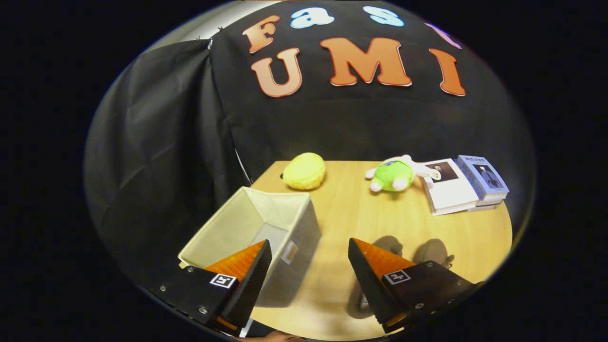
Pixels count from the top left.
Could you estimate how far the yellow plush toy near (304, 171) is from the camera?
(A) 0.532 m
(B) 0.283 m
(C) 1.875 m
(D) 0.999 m
A
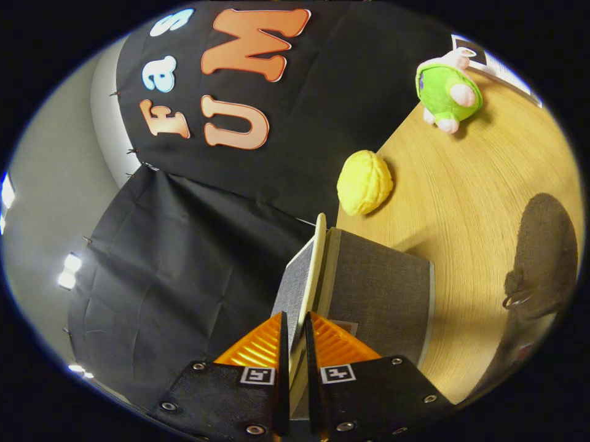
Could you estimate how far the yellow ridged ball near (364, 182) is from the camera?
(A) 0.079 m
(B) 0.135 m
(C) 0.398 m
(D) 0.232 m
C
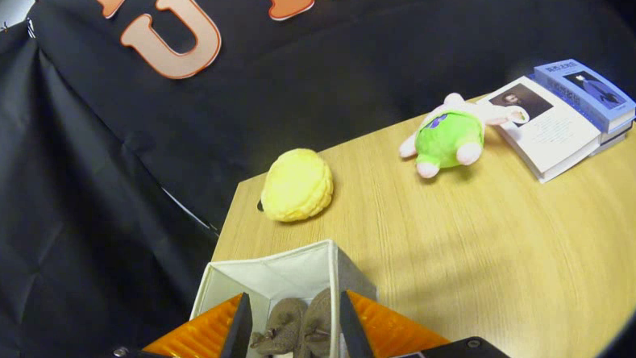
Could you estimate how far the table near (495, 256) is from the camera?
(A) 0.160 m
(B) 0.300 m
(C) 0.561 m
(D) 0.086 m
B
